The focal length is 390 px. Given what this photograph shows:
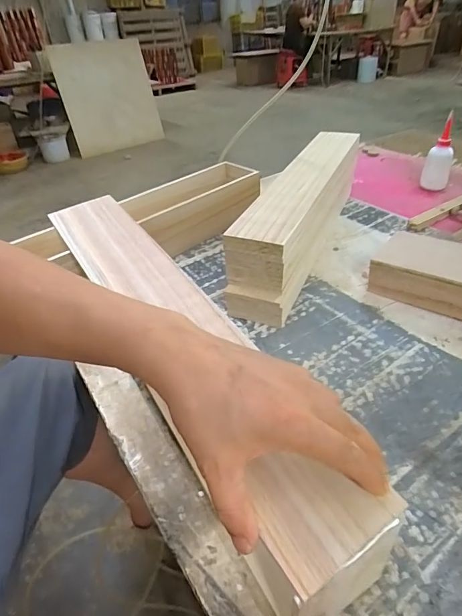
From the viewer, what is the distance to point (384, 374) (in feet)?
1.74

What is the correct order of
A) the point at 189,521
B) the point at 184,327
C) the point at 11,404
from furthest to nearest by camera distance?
the point at 11,404 > the point at 189,521 > the point at 184,327

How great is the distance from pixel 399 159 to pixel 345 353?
795mm

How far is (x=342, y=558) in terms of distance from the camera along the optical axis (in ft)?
0.82

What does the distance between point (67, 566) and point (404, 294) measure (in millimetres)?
998

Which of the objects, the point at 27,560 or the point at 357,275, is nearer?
the point at 357,275

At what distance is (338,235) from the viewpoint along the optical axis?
81.5 centimetres

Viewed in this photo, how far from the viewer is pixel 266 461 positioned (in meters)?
0.30

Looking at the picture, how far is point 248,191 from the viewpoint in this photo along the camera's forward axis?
33.93 inches

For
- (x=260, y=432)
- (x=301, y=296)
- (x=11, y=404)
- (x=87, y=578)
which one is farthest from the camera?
(x=87, y=578)

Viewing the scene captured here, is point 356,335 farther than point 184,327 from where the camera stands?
Yes

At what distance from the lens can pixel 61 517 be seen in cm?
103.7

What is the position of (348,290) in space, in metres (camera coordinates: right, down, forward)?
(0.203, -0.029, 0.675)

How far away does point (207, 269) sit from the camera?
765 mm

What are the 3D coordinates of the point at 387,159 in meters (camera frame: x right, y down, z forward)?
(0.455, -0.434, 1.138)

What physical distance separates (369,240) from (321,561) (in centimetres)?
66.2

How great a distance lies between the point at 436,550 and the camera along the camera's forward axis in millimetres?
364

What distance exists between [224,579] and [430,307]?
0.47 meters

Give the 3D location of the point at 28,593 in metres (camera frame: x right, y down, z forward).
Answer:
(-0.471, 0.664, 0.910)

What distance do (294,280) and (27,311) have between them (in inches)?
17.68

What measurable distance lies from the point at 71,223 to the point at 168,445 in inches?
12.82

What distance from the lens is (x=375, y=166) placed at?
3.674ft

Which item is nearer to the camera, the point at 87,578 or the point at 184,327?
the point at 184,327
